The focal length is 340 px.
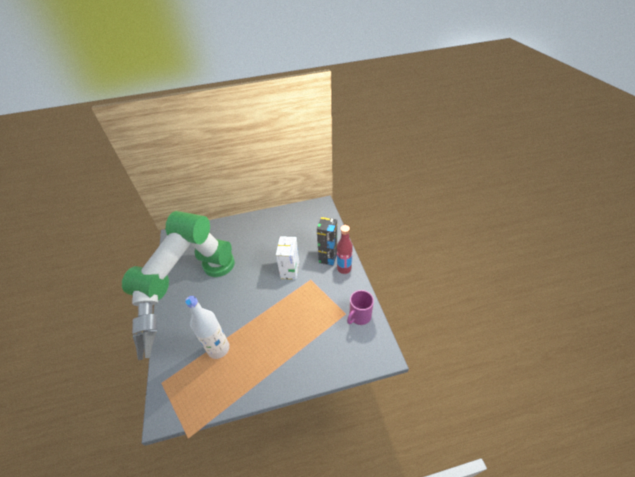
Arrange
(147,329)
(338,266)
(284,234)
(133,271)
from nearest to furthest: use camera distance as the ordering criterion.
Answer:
(147,329) < (133,271) < (338,266) < (284,234)

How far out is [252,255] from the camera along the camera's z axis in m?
1.45

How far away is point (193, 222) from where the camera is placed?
1.11 m

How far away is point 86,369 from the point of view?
1932 millimetres

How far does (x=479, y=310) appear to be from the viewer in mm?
2092

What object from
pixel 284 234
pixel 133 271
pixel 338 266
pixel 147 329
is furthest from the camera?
pixel 284 234

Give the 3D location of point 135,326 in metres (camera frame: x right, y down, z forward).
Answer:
(-0.596, 0.288, 1.087)

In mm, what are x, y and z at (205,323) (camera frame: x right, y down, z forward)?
(-335, 254, 996)

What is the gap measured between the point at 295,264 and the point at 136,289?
555 millimetres

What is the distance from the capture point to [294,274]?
1328mm

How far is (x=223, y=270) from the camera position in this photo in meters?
1.36

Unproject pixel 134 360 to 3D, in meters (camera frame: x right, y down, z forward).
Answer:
(-1.081, 0.715, 1.961)

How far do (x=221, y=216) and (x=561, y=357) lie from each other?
198.2cm

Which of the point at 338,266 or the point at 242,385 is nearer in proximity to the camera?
the point at 242,385

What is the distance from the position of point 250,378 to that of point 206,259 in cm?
49.1

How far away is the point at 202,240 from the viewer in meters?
1.17

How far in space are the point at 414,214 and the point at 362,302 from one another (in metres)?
1.65

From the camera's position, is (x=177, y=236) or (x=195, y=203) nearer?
(x=177, y=236)

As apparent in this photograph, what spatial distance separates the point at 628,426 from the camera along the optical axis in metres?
1.63

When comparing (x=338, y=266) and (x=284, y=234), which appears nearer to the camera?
(x=338, y=266)

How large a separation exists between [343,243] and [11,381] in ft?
6.97

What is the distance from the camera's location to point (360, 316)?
1157mm

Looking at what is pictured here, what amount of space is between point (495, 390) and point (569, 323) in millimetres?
673
